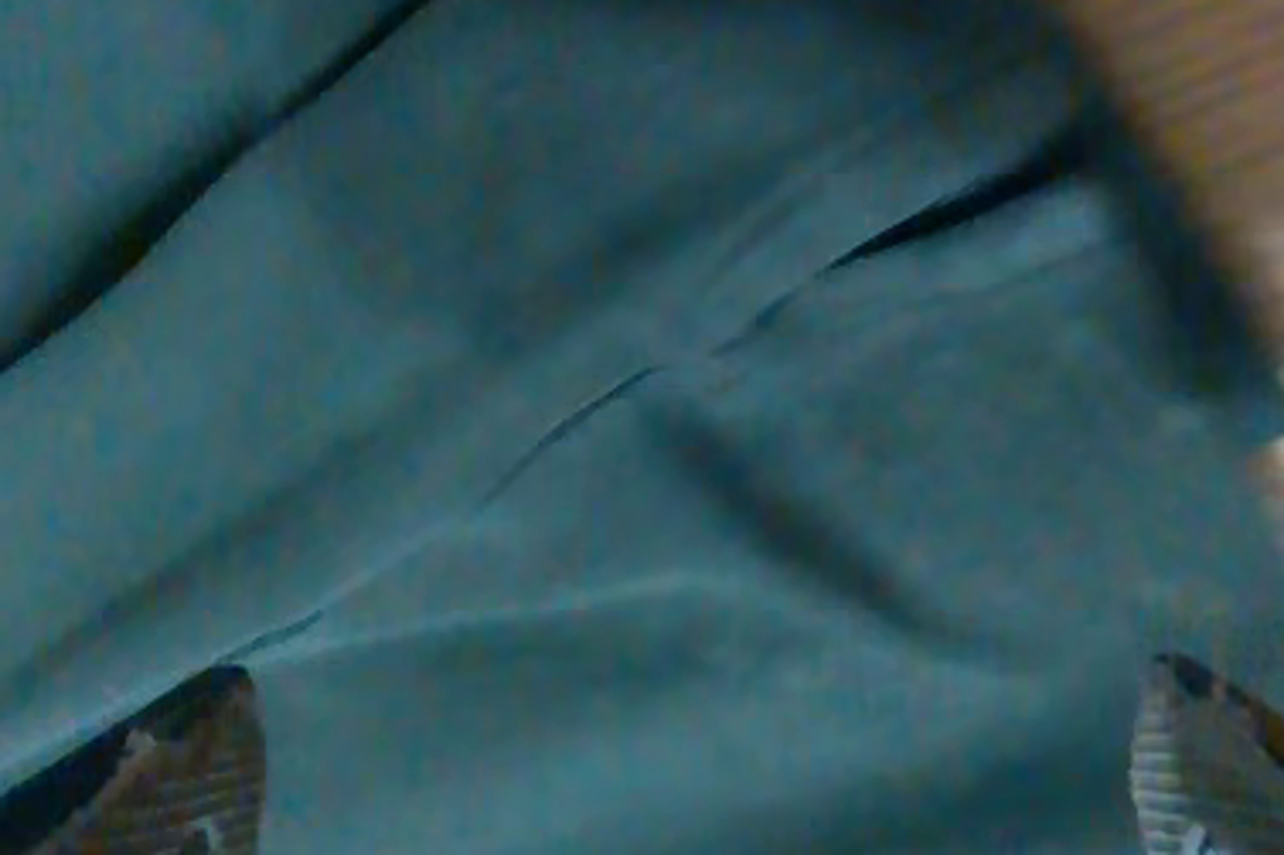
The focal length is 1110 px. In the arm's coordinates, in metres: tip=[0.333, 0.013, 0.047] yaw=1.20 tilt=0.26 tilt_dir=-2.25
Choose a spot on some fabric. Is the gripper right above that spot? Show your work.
Fabric: pixel (628, 417)
Going straight down, the gripper lands at: (801, 461)
Error right in the image ≈ -0.024 m
Error up in the image ≈ 0.004 m
Image right, in the arm's axes = (cos(yaw), sin(yaw)) = (cos(1.20), sin(1.20)) = (0.362, 0.932)
Image up, in the arm's axes = (-sin(yaw), cos(yaw)) = (-0.932, 0.362)
Move = error right × image right + error up × image up = -0.024 × (0.362, 0.932) + 0.004 × (-0.932, 0.362) = (-0.012, -0.021) m
New position = tip + move = (0.333, 0.013) + (-0.012, -0.021) = (0.321, -0.008) m
Length of the move = √((-0.012)² + (-0.021)²) = 0.024 m
Lined up (within 0.02 m)? 0.024 ≥ 0.02, so no
